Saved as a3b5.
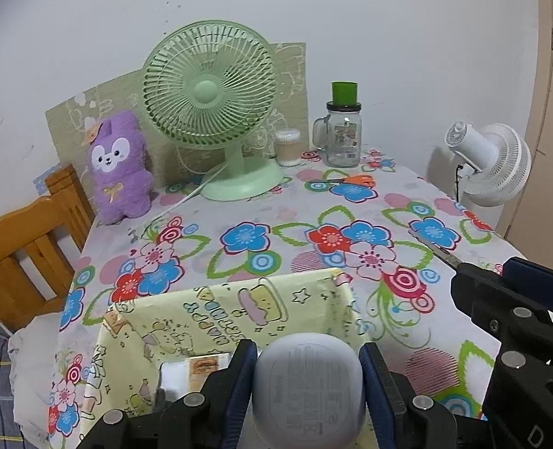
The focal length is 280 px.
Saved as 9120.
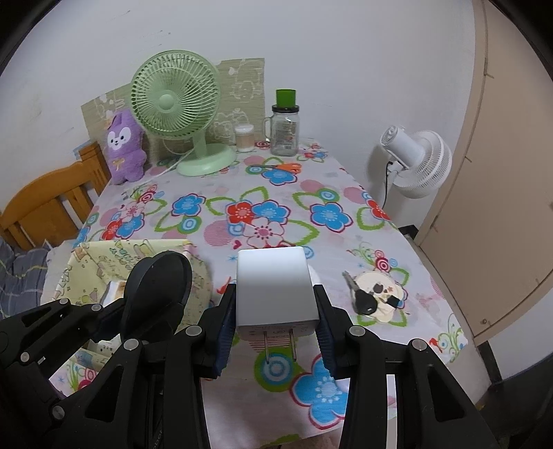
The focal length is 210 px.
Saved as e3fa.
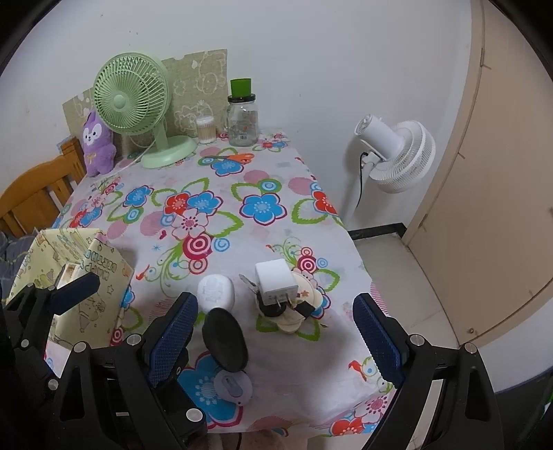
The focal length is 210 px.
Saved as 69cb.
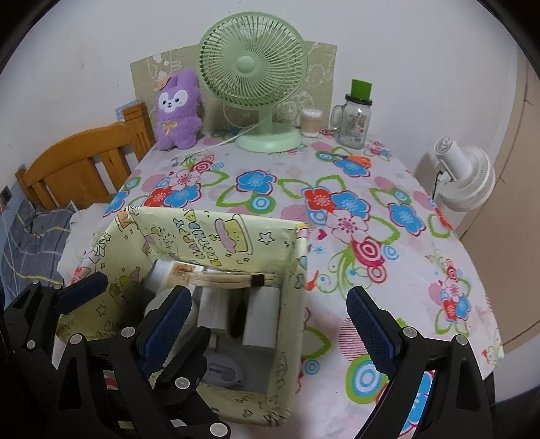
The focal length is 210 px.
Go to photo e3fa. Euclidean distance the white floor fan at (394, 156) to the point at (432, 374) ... 70.0 centimeters
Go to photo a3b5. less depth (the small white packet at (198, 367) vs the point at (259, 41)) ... the small white packet at (198, 367)
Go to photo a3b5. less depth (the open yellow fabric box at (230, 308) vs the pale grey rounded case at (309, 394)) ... the pale grey rounded case
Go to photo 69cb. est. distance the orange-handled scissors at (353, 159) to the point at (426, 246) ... 27.1 centimeters
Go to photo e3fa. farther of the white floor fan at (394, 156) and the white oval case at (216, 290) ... the white floor fan
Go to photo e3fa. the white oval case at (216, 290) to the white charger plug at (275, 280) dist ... 7.2 centimeters
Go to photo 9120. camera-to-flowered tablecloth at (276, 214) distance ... 39.1 centimeters
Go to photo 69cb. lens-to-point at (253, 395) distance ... 12.8 centimeters
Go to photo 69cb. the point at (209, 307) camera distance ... 17.2 centimeters
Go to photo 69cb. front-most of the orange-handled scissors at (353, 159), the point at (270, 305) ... the point at (270, 305)
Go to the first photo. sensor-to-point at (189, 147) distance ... 44.4 centimeters
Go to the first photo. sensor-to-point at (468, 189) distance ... 71.6 centimeters
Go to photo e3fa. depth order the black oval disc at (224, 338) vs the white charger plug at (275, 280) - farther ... the white charger plug
